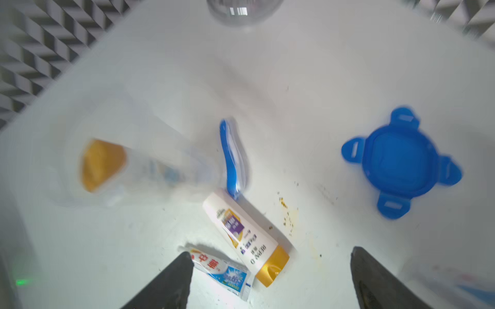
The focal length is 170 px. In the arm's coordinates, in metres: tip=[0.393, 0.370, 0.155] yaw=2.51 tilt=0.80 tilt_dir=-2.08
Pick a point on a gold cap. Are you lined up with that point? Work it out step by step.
Gold cap: at (275, 263)
Spot straight below the gripper: (274, 241)
Offset right in the picture ≈ 0.001 m
Offset up in the picture ≈ -0.020 m
Picture right, in the arm's axes = (cos(yaw), sin(yaw)) = (cos(2.51), sin(2.51)) = (-0.807, 0.590)
Picture up, in the arm's axes = (-sin(yaw), cos(yaw)) = (-0.590, -0.807)
Move = offset right × picture right + offset up × picture up = 0.001 × (-0.807, 0.590) + (-0.020) × (-0.590, -0.807) = (0.011, 0.017) m
New position = tip + move = (0.393, 0.370) + (0.011, 0.017) = (0.404, 0.387) m
Distance to move = √(0.011² + 0.017²) = 0.02025 m
Lined up (within 0.02 m)? 0.02025 ≥ 0.02, so no
